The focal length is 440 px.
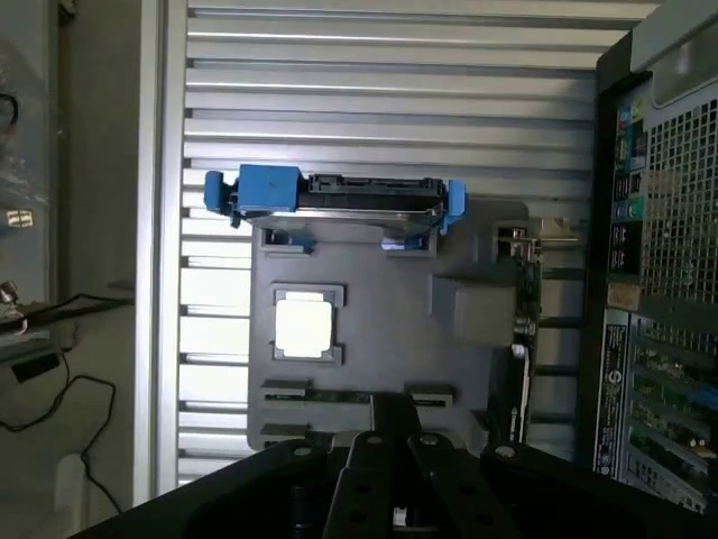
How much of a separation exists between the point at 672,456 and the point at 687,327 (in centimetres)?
9.2

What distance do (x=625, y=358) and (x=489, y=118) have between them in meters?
0.21

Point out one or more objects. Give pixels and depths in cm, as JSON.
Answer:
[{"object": "ram", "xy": [356, 394], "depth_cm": 34.9}, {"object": "gray fixture", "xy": [377, 336], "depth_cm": 34.9}]

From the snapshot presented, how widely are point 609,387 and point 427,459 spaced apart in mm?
299

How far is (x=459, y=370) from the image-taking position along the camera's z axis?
34.8cm

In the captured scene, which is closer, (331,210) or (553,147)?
(331,210)

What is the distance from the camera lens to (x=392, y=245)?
1.097ft

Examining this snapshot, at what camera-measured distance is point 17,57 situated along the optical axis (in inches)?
42.55

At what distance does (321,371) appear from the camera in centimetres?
35.0

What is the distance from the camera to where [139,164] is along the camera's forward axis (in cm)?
35.9

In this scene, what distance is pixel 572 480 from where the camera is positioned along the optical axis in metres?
0.09

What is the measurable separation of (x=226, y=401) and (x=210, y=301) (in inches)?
3.29

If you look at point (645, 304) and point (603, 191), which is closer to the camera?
point (645, 304)

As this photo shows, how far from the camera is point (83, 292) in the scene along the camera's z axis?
4.031ft

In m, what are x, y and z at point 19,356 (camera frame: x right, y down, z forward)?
(-0.792, 0.191, 1.022)

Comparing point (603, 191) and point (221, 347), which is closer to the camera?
point (603, 191)

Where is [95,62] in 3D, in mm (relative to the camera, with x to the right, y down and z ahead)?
(-721, -584, 1201)

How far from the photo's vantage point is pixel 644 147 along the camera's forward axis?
11.44 inches
